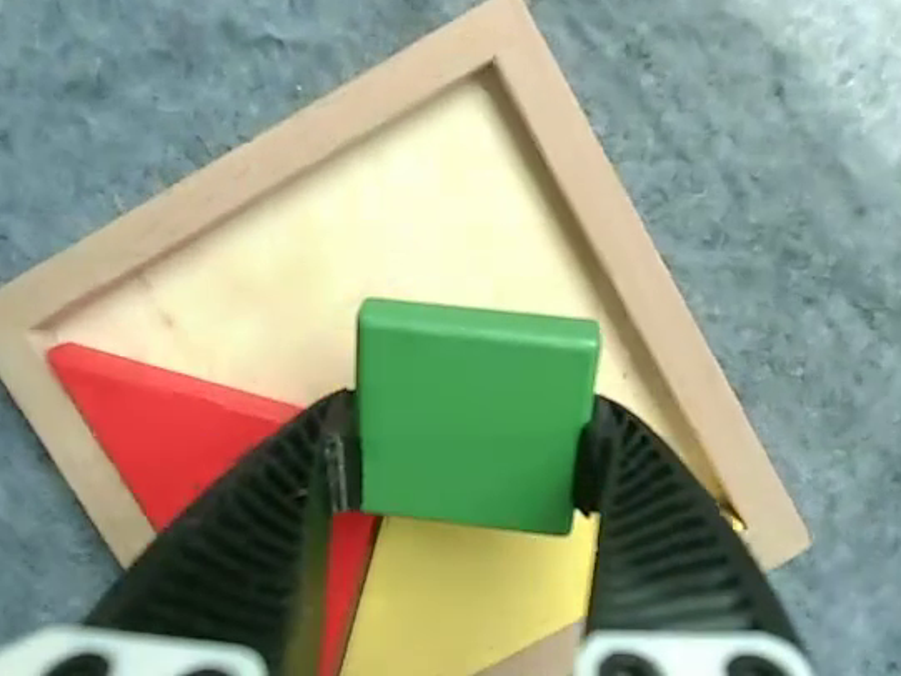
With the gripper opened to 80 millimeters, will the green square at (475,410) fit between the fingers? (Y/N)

Y.

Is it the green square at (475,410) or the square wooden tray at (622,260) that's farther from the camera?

The square wooden tray.

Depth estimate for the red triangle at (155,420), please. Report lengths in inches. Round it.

6 inches.

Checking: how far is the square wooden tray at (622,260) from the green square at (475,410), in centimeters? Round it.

5 centimeters.

